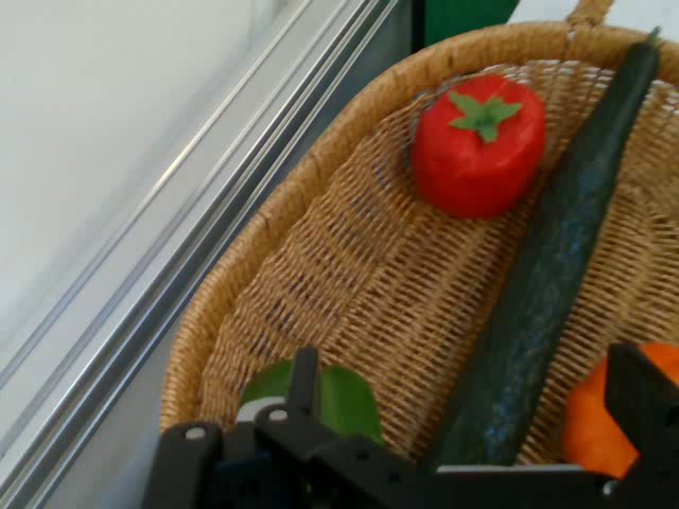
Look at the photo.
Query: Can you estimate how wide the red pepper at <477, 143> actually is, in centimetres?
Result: 6.8 centimetres
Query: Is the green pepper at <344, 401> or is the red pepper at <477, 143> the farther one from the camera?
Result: the red pepper
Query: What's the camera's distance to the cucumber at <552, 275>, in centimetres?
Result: 31.0 centimetres
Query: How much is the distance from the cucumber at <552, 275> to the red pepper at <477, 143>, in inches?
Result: 3.0 inches
